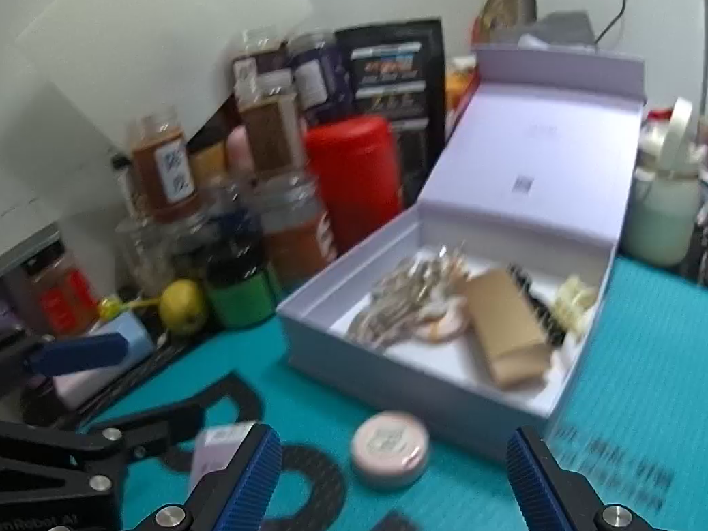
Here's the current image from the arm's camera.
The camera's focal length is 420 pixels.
Input: Against the round pink compact, is the gold case at <505, 328> positioned right or left in this shot?
Output: right
Input: Can you confirm whether the round pink compact is narrower than 8 cm? Yes or no?
Output: yes
Input: Which way, up or down in the image, would the gold case at <505, 328> have to slide to end up at the round pink compact?
Output: down
Input: where is the round pink compact at <391, 448> relative to the open lavender gift box at <403, 379> in camera left/right, up/down, forward/back terms? (Unit: cm) Roughly is fine. Positive means right and up and forward.
Output: (-1, -4, -2)
